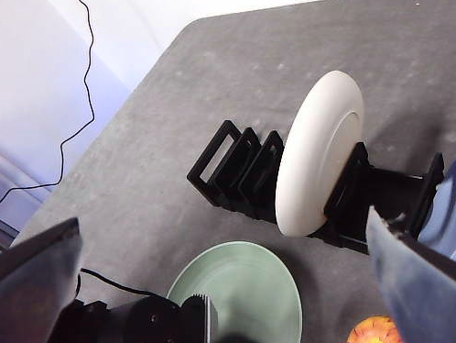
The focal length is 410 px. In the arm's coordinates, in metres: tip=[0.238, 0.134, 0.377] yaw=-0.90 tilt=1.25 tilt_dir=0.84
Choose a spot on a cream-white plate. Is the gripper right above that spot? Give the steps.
Cream-white plate: at (320, 151)
Going straight down, the gripper lands: below the image
Offset right in the image ≈ 0.011 m
Offset up in the image ≈ 0.218 m
Image right, in the arm's axes = (cos(yaw), sin(yaw)) = (cos(-0.90), sin(-0.90)) = (0.622, -0.783)
Image up, in the arm's axes = (-sin(yaw), cos(yaw)) = (0.783, 0.622)
Move = offset right × image right + offset up × image up = 0.011 × (0.622, -0.783) + 0.218 × (0.783, 0.622) = (0.178, 0.127) m
Target = tip + move = (0.238, 0.134) + (0.178, 0.127) = (0.416, 0.261) m
Distance to move = √(0.178² + 0.127²) = 0.219 m
Lined up (within 0.02 m)? 0.219 ≥ 0.02, so no
